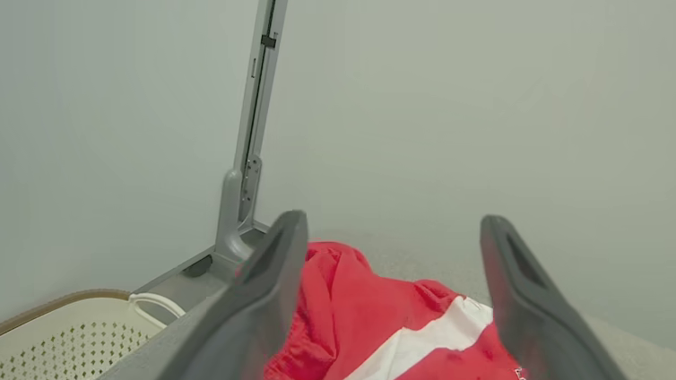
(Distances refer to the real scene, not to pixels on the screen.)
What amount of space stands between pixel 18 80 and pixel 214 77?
0.312 meters

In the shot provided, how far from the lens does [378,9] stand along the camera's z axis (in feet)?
2.642

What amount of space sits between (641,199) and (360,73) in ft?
1.794

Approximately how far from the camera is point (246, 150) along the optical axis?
971 millimetres

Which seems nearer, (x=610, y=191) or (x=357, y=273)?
(x=357, y=273)

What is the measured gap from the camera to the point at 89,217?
0.610 metres

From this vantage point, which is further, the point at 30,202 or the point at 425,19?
the point at 425,19

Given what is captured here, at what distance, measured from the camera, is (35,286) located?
57.0cm

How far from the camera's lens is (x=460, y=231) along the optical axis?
0.840 meters

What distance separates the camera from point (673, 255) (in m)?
0.679

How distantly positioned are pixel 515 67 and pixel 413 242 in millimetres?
385

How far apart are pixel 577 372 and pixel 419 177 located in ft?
2.625

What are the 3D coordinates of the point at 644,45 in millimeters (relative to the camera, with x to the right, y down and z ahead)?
(472, -225, 633)

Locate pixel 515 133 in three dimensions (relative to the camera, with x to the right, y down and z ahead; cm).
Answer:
(31.3, -10.1, 75.1)

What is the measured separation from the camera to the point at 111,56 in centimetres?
55.8

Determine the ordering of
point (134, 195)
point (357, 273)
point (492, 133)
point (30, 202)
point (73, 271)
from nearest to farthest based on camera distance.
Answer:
point (357, 273) → point (30, 202) → point (73, 271) → point (134, 195) → point (492, 133)

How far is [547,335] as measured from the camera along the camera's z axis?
0.070 meters

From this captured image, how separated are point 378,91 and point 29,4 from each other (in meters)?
0.549

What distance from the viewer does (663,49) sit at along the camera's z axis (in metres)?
0.624

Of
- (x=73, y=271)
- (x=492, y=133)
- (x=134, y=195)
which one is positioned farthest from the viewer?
(x=492, y=133)

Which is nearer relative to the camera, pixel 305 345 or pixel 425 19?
pixel 305 345

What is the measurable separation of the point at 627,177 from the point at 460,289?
44.6 cm

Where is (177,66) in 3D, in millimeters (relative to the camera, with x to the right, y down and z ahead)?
(-232, -179, 661)
